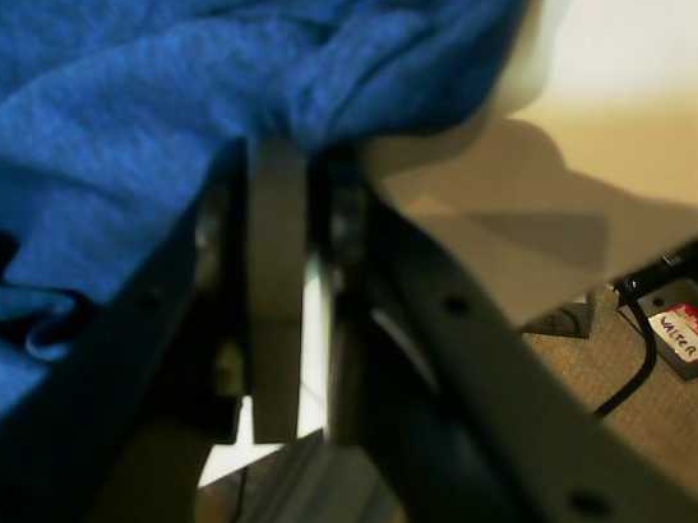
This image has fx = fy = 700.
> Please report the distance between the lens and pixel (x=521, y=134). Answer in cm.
~11.3 cm
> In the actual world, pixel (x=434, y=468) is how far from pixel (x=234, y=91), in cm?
~6.7 cm
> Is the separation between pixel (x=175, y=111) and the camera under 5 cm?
no
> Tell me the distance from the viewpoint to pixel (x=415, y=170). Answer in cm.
~12.1 cm
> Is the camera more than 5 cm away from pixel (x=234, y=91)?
yes
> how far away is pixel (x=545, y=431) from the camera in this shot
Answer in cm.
~6.3 cm
